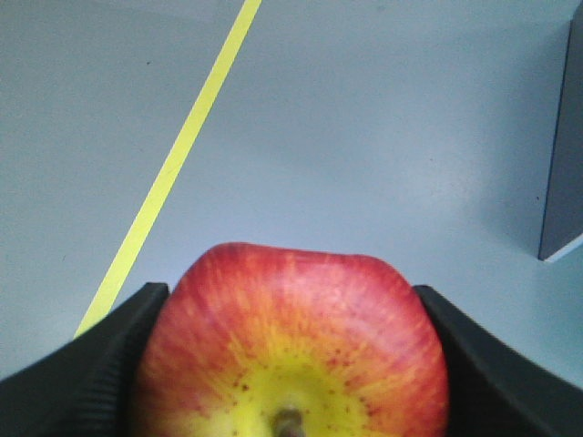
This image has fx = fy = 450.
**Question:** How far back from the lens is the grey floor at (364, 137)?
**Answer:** about 1.26 m

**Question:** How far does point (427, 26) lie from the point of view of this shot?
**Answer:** about 1.39 m

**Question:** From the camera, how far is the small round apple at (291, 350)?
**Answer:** about 0.09 m

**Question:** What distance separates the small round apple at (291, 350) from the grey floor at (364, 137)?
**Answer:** about 1.21 m

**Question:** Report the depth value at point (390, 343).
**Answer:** about 0.09 m

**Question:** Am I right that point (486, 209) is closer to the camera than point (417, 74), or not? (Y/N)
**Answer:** Y

